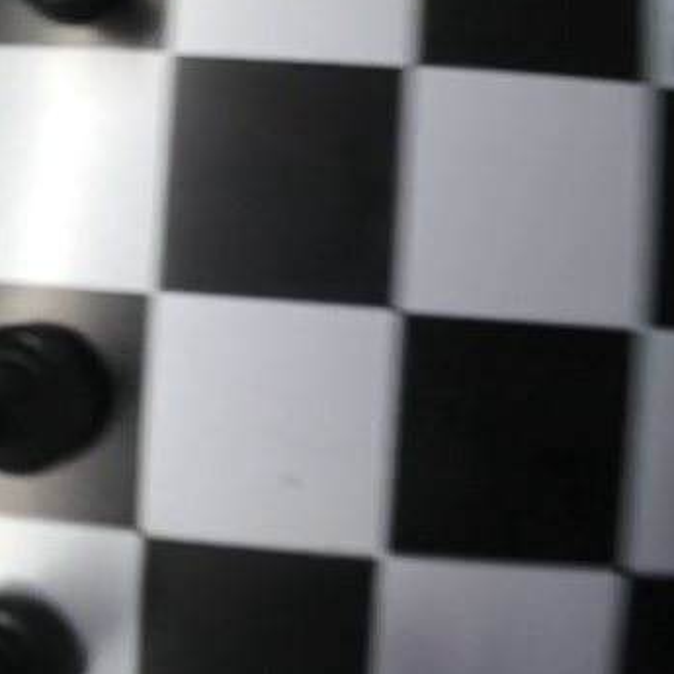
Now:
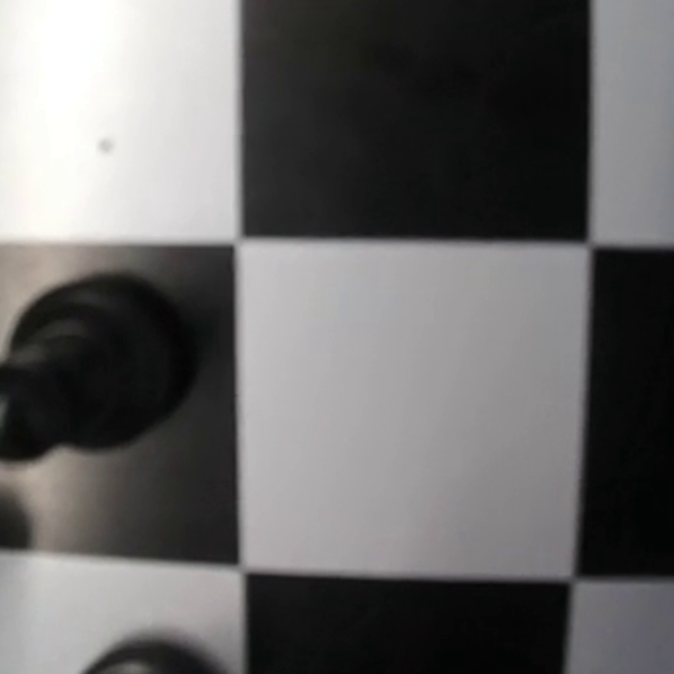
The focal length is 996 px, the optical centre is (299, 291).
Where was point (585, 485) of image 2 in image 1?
out of view
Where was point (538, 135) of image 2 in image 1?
[590, 495]
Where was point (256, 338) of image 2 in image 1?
[385, 620]
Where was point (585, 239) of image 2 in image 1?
[615, 564]
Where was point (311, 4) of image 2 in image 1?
[443, 395]
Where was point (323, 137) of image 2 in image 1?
[444, 488]
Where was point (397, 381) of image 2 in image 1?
[480, 654]
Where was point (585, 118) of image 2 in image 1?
[622, 484]
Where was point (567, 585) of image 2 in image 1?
out of view
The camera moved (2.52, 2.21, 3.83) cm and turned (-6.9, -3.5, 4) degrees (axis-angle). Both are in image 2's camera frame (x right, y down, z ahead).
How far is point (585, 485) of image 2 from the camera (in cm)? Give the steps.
Same point in image 1: out of view, so can't triangulate
Depth ~ 8.9 cm
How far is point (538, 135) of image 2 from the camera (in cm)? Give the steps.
Same point in image 1: (590, 495)
Lens distortion: too large to triangulate
Depth ~ 8.6 cm
